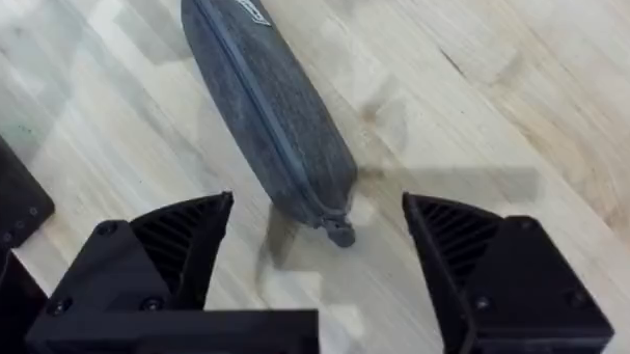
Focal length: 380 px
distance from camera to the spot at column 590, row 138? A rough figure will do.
32 centimetres
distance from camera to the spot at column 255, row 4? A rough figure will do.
29 centimetres
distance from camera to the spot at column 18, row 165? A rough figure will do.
39 centimetres
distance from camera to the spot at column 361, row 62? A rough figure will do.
34 centimetres
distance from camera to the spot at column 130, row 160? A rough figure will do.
38 centimetres
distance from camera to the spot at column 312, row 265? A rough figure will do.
35 centimetres
